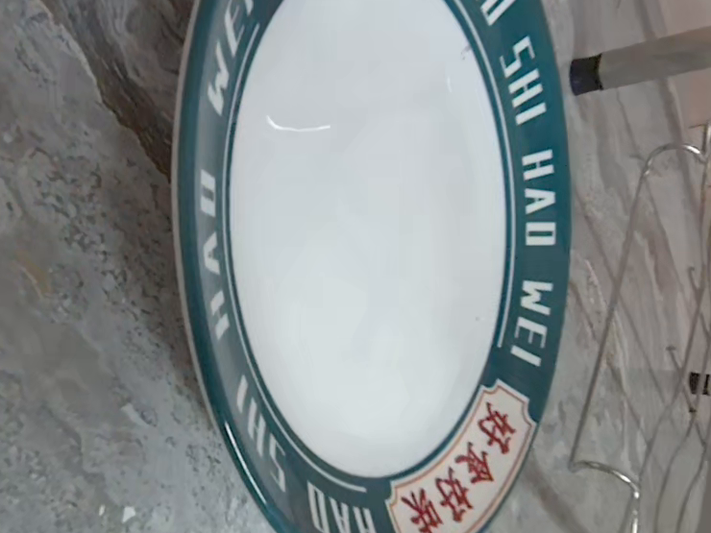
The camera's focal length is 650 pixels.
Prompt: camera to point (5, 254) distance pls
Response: 0.113 meters

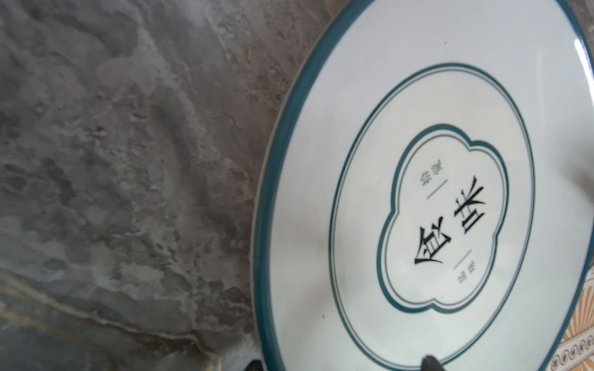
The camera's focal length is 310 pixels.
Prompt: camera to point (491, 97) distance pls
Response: 0.126 meters

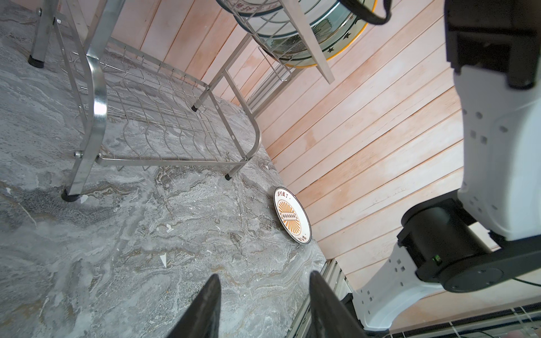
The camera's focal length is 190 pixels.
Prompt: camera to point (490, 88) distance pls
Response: 0.137 meters

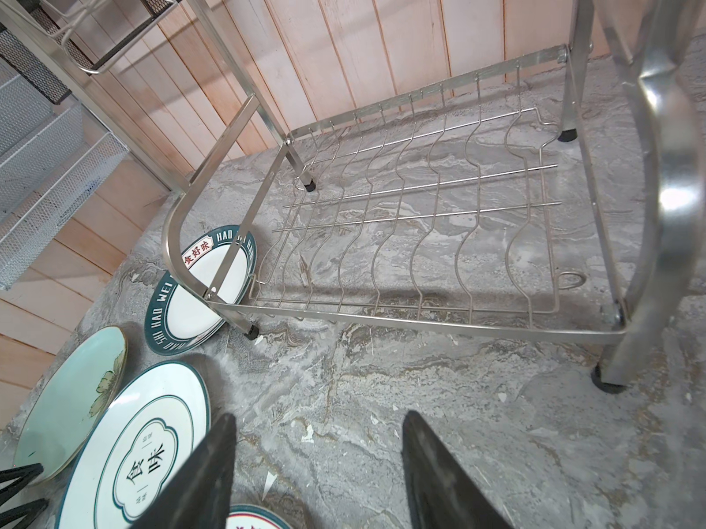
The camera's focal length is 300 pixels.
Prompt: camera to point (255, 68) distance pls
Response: 0.500 meters

